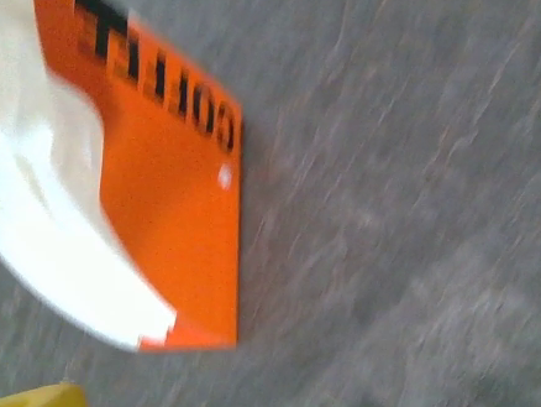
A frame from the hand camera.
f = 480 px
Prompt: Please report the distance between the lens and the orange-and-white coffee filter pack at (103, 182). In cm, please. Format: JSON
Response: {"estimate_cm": 17}

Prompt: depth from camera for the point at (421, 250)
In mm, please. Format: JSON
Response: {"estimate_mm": 214}

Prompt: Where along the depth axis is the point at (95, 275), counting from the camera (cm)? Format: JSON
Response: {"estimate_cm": 21}

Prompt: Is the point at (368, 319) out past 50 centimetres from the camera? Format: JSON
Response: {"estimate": false}

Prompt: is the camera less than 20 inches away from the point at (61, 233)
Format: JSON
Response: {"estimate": true}

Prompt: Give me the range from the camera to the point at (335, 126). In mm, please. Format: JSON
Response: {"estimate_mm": 257}

